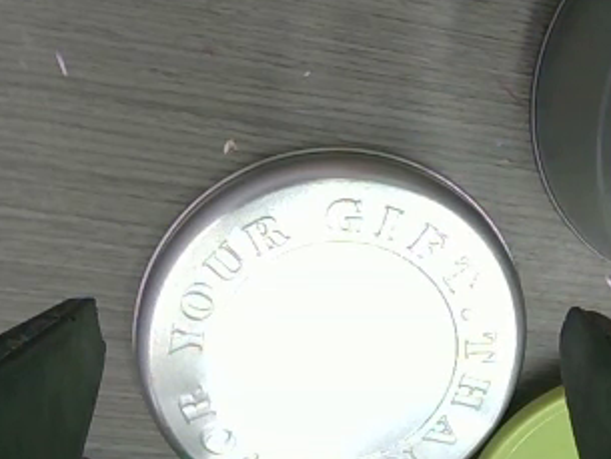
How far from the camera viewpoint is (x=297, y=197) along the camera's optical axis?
0.803ft

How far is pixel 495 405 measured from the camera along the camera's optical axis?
273 millimetres

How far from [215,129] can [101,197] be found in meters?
0.04

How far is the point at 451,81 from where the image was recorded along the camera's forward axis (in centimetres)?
25.1

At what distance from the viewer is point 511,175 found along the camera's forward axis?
262 mm

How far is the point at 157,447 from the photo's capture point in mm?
285

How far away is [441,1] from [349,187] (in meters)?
0.07

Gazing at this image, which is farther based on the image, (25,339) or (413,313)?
(413,313)

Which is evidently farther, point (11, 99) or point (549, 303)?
point (549, 303)

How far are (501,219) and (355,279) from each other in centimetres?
5.6

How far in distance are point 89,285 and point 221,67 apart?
8.5cm

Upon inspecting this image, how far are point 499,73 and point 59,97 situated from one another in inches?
5.49

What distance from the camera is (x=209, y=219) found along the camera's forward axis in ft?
0.81

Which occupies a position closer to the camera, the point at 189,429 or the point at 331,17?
the point at 331,17

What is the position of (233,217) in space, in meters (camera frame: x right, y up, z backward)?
(-0.022, 0.004, -0.246)

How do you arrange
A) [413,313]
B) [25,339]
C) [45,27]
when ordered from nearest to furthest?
1. [25,339]
2. [45,27]
3. [413,313]

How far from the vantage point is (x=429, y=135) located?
0.841 feet

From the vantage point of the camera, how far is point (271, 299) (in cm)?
25.5

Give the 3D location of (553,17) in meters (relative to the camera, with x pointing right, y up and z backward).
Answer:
(0.079, 0.068, -0.247)

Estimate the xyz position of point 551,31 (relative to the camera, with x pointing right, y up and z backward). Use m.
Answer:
(0.079, 0.063, -0.247)

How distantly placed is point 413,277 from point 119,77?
0.369ft

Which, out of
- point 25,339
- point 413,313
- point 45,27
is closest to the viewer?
point 25,339

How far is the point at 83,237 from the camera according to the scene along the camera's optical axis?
25.9 centimetres
